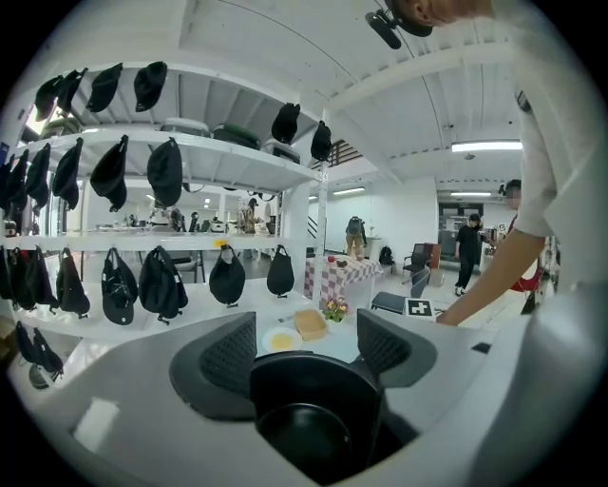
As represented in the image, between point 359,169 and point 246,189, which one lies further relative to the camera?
point 359,169

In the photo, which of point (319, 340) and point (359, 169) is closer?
point (319, 340)

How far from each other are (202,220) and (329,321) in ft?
18.665

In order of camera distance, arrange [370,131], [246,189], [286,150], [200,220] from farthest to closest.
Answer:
[200,220] → [370,131] → [246,189] → [286,150]

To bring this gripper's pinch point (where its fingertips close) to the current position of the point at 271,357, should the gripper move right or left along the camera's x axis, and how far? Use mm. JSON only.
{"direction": "left", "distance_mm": 66}

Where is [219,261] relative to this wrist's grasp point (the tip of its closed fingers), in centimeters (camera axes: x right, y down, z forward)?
(-36.2, 2.4, 42.7)

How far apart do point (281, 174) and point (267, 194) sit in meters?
0.530

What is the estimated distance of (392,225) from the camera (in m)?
3.743

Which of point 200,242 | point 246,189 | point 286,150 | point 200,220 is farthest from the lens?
point 200,220

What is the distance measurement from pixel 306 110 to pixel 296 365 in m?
1.198

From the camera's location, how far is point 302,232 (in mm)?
1391

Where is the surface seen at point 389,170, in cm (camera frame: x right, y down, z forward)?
(198.4, -171.1, 294.3)

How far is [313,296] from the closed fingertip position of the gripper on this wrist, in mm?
899

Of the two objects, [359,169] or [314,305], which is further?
[359,169]

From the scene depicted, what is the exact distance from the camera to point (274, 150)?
82.3cm

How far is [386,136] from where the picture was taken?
6.774 ft

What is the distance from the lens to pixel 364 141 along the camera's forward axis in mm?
2131

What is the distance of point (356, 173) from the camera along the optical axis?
363.4 cm

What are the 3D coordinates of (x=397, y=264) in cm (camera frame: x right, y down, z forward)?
(260.1, 64.5, 364.9)

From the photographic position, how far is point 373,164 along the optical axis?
108.80 inches

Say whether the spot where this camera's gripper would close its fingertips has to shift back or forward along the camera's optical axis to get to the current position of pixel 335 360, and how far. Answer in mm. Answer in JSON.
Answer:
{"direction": "forward", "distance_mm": 91}

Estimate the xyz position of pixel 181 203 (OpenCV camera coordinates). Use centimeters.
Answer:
(-423.4, -133.9, 391.2)

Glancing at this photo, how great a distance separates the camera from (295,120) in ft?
2.077

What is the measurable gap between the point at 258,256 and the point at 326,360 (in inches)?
145.60

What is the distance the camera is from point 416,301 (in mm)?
268

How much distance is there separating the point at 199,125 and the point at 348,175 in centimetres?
394.4

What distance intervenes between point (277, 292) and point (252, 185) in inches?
36.20
